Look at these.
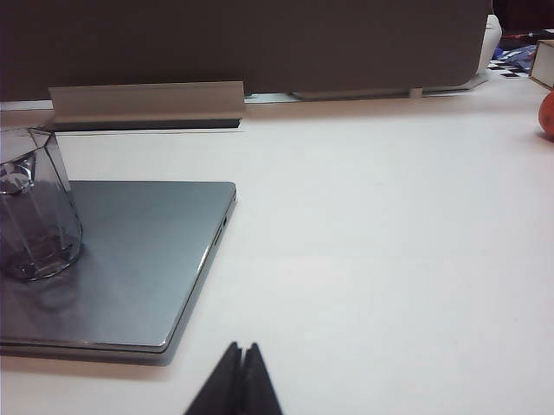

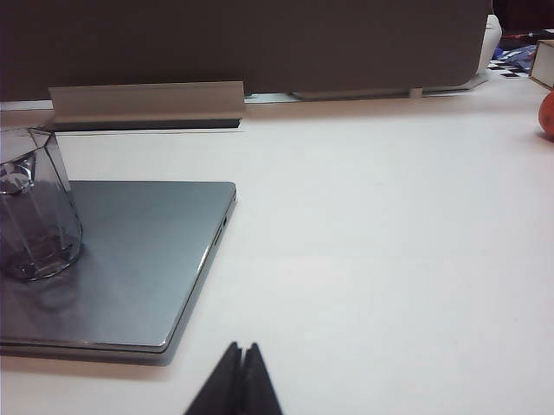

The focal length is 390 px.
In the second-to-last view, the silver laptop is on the left.
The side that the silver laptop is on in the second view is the left.
